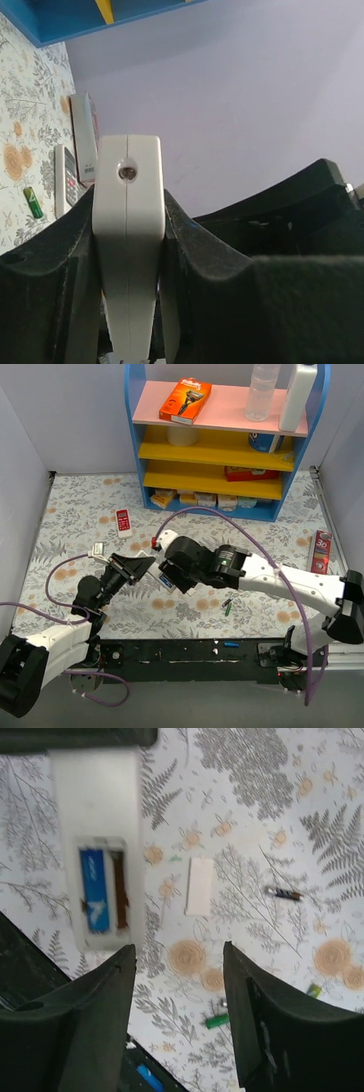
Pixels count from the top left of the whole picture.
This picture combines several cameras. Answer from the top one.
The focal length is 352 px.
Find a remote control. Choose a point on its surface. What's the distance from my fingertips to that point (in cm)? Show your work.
Where the fingertips would meet: pixel (131, 195), depth ≈ 14.9 cm
Remote control: pixel (128, 203), depth ≈ 9.3 cm
Ahead = object depth - fingertip depth = 9.3 - 14.9 = -5.6 cm
Right of the fingertips ≈ 0.0 cm
Down from the fingertips ≈ -0.5 cm
Total distance = √(ahead² + right² + down²) = √((-5.6)² + 0.0² + (-0.5)²) = 5.6 cm
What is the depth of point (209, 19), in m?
0.815
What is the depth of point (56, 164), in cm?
56.6
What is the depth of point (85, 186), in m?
0.688
